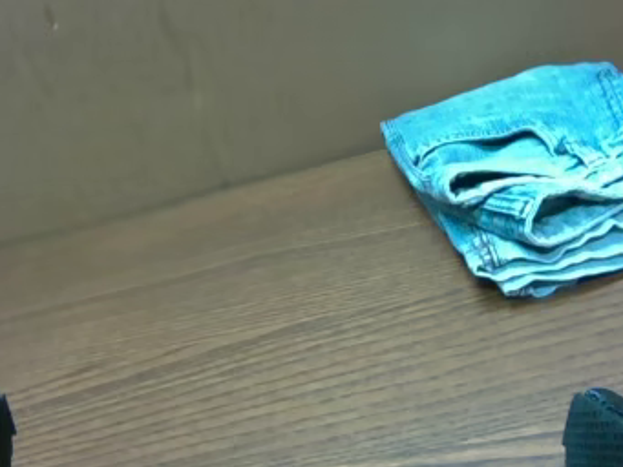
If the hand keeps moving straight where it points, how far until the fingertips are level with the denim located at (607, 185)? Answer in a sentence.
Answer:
Ignoring sideways offset, the denim located at (607, 185) is ahead of the fingertips along the gripper's axis by 26.9 centimetres.
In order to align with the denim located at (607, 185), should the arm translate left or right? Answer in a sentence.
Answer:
With the gripper as reference, the denim located at (607, 185) sits to the right.
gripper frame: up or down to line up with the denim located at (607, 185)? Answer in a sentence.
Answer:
In gripper coordinates, pointing straight at the denim located at (607, 185) requires the gripper to move down.
